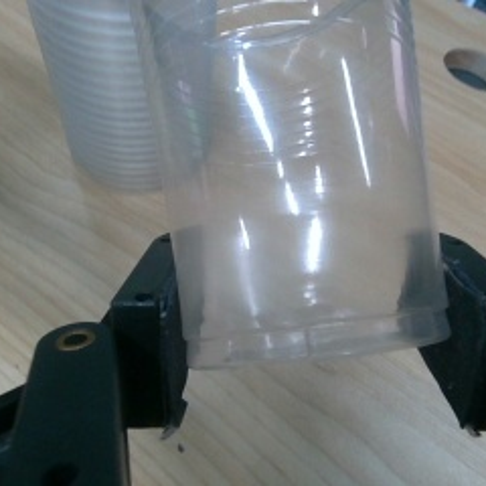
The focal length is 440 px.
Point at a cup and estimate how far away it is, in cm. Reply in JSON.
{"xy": [284, 92], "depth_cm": 7.5}
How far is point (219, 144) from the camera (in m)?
0.077
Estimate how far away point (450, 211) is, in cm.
23.9
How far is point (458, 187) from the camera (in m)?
0.250
